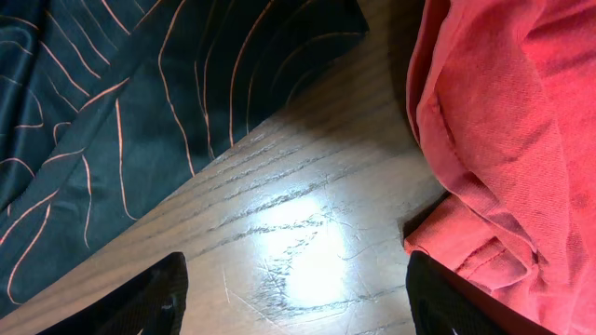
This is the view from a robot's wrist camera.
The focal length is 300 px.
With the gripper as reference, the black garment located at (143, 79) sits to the left.
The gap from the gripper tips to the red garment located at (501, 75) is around 10.3 cm.
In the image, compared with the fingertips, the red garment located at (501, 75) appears higher.
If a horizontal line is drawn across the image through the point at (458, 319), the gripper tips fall above it.
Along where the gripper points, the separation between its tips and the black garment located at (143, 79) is 5.4 cm.
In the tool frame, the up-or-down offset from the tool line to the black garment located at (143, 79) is 5.2 cm up.
